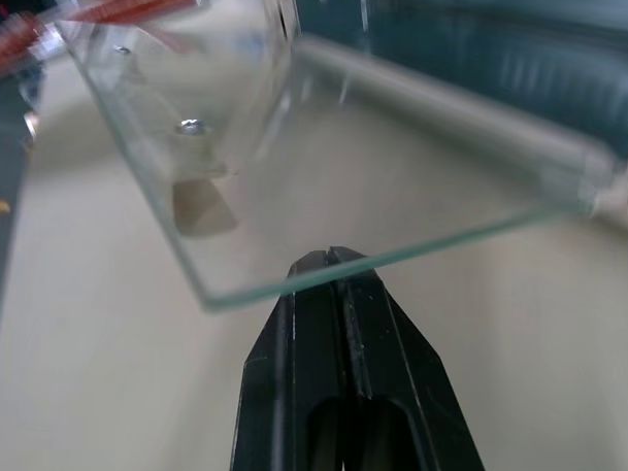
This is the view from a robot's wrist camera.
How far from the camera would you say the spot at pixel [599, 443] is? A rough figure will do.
4 inches
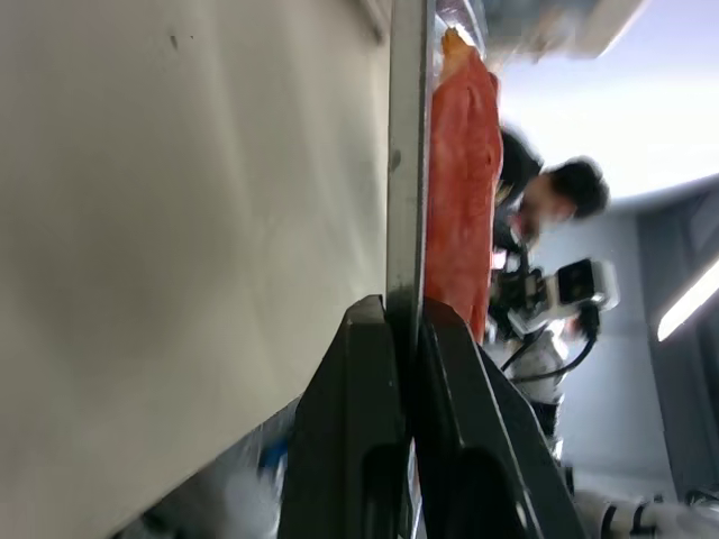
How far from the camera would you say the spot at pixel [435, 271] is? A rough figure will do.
4 inches
